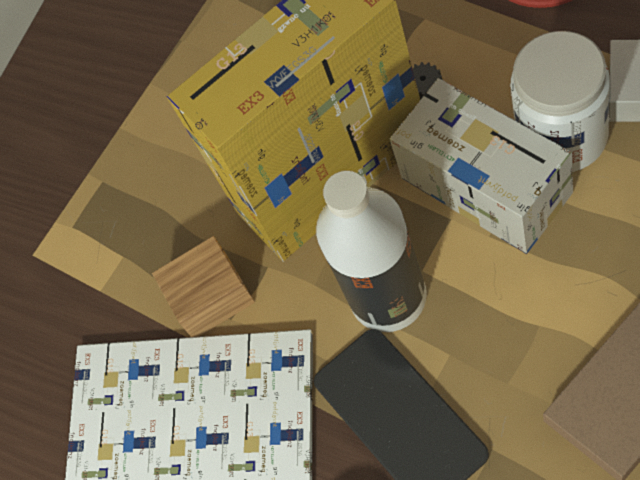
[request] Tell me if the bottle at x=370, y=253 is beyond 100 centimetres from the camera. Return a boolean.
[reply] False
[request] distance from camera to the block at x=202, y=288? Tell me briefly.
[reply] About 100.0 centimetres from the camera.
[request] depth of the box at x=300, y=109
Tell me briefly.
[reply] Depth: 89.7 centimetres.
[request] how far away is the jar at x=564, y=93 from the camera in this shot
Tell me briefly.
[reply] Roughly 93.1 centimetres.
